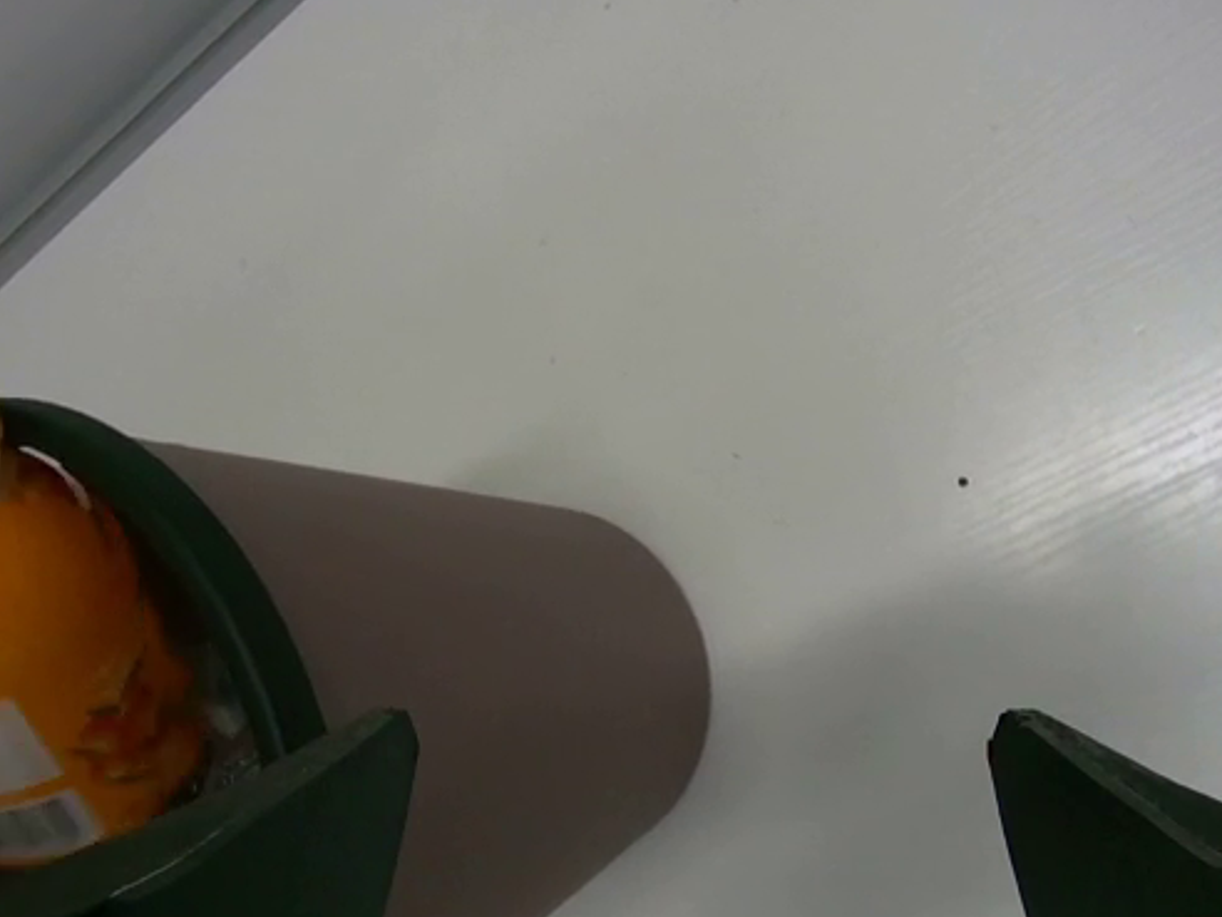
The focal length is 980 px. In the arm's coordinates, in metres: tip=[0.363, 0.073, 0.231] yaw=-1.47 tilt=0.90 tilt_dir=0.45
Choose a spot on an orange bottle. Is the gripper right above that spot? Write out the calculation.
Orange bottle: pixel (50, 702)
Going straight down, the gripper lands at: (957, 628)
Error right in the image ≈ -0.145 m
Error up in the image ≈ -0.002 m
Image right, in the arm's axes = (cos(yaw), sin(yaw)) = (cos(-1.47), sin(-1.47)) = (0.101, -0.995)
Image up, in the arm's axes = (-sin(yaw), cos(yaw)) = (0.995, 0.101)
Move = error right × image right + error up × image up = -0.145 × (0.101, -0.995) + (-0.002) × (0.995, 0.101) = (-0.017, 0.144) m
New position = tip + move = (0.363, 0.073) + (-0.017, 0.144) = (0.346, 0.217) m
Distance to move = √((-0.017)² + 0.144²) = 0.145 m
Lined up (within 0.02 m)? 0.145 ≥ 0.02, so no
